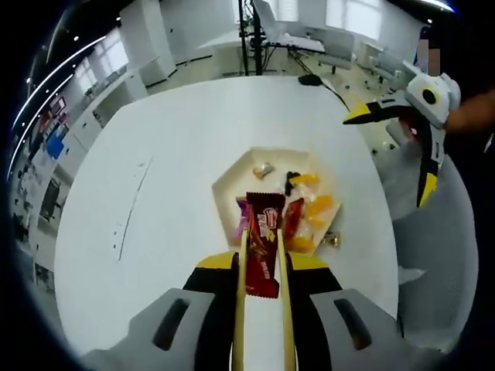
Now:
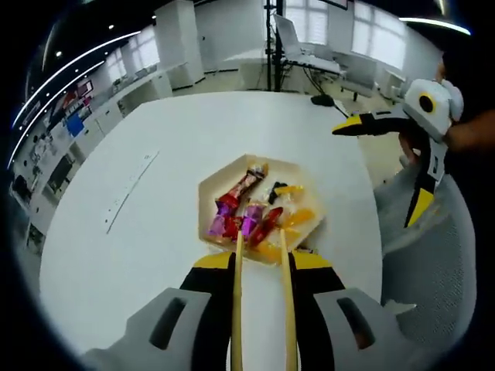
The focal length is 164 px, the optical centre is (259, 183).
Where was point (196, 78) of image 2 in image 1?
[168, 71]
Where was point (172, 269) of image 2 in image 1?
hidden
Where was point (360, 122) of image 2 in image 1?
[368, 112]
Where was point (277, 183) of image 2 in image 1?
[289, 173]
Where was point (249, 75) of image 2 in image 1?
[223, 60]
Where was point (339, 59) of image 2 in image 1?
[313, 35]
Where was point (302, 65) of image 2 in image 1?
[286, 46]
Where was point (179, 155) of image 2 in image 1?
[177, 158]
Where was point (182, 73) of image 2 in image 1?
[154, 68]
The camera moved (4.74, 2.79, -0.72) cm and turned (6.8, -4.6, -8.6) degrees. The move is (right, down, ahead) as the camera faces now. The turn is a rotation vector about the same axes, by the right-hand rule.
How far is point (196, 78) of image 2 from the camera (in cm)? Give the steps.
In image 1: (168, 71)
Lens distortion: too large to triangulate
Depth by eye ≈ 340.5 cm
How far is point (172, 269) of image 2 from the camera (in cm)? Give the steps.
In image 1: hidden, so can't triangulate
Depth by eye ≈ 21.8 cm
